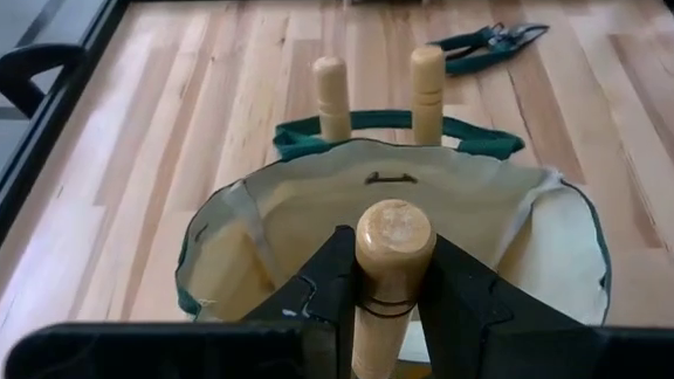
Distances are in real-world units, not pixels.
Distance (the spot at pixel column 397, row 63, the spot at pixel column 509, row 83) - 5.1 in
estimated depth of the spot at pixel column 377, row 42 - 18.5 in
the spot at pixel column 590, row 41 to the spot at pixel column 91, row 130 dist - 23.4 in
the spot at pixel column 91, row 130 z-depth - 16.6 in
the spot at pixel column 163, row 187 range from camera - 14.8 in
